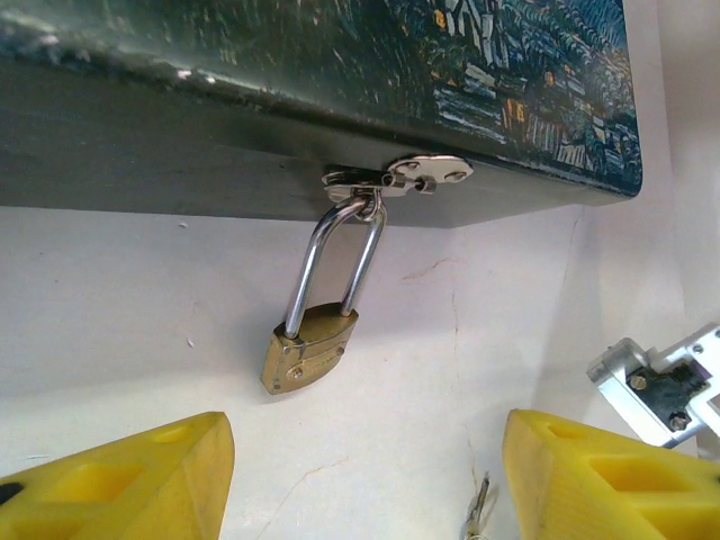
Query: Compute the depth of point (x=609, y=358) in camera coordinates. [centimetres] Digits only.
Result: 19.3
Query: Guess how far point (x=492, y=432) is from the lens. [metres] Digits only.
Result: 0.235
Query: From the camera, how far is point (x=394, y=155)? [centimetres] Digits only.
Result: 8.7
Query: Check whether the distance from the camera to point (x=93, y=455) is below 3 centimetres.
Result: No.
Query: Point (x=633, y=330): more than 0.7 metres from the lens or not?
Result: No.
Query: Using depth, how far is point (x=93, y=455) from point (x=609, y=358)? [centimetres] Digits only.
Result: 19.5
